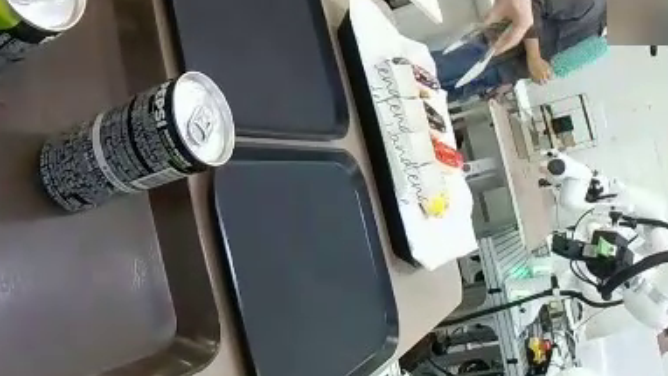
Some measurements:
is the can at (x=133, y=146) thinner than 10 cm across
Yes
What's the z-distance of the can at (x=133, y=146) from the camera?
Depth: 312 mm.
